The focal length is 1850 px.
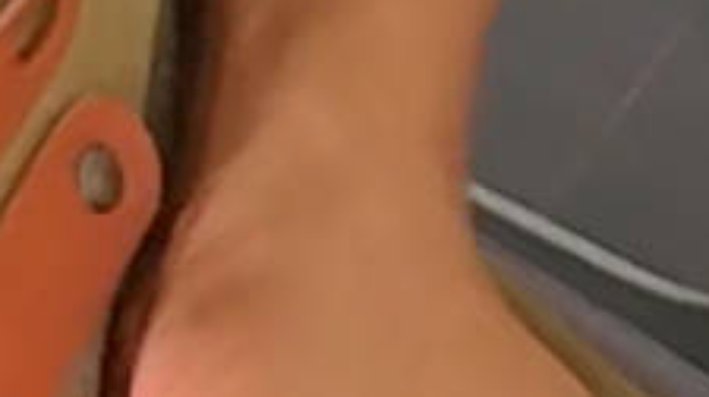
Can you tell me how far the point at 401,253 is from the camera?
23.6 centimetres

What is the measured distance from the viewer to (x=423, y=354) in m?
0.226

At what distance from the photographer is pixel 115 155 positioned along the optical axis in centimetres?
24.9

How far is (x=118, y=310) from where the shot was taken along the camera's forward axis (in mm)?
250

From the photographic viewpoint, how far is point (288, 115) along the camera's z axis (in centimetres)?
25.4

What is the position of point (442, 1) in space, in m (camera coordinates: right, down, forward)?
(0.013, -0.029, 0.271)

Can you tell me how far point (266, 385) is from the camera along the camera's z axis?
0.714 ft

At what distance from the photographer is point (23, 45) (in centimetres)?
22.3

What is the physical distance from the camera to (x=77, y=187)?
24.5 cm

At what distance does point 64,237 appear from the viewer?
0.242 meters
